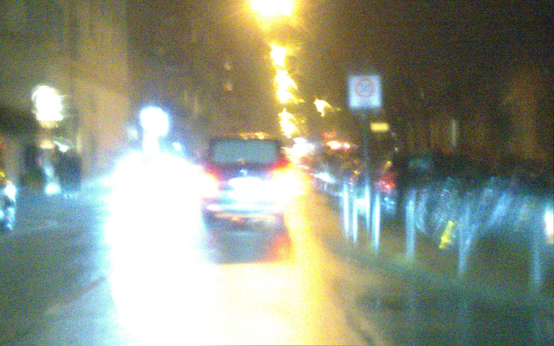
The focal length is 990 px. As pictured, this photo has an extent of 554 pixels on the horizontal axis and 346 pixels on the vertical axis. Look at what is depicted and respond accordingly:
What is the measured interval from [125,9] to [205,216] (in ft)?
114

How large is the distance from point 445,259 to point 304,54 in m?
6.30

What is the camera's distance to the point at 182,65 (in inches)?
2823

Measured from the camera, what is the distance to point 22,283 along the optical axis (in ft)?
37.6

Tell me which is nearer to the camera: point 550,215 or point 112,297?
point 112,297

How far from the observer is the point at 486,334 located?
8421 millimetres

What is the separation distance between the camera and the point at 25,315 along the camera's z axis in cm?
925

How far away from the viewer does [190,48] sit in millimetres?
71897

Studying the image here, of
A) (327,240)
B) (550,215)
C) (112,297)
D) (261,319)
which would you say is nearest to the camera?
(261,319)

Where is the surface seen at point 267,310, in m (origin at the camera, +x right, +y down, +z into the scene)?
(-0.07, 1.37, 9.73)

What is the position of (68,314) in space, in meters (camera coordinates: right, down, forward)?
(-1.97, 1.36, 9.39)

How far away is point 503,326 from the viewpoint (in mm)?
8972

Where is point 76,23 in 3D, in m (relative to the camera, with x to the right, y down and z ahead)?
(-8.26, -6.03, 41.02)

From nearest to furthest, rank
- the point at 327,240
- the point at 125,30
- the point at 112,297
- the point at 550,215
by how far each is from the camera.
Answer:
the point at 112,297, the point at 550,215, the point at 327,240, the point at 125,30

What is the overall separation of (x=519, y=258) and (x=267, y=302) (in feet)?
15.0

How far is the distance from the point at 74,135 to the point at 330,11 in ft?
79.9

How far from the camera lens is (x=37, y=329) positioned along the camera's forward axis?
852 cm

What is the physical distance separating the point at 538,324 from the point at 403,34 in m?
9.84

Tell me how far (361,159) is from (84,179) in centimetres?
1722

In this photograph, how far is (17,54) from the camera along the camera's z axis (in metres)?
33.2

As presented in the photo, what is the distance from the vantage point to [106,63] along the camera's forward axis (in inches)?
1870

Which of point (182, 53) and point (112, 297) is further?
point (182, 53)

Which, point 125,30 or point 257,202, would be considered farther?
point 125,30
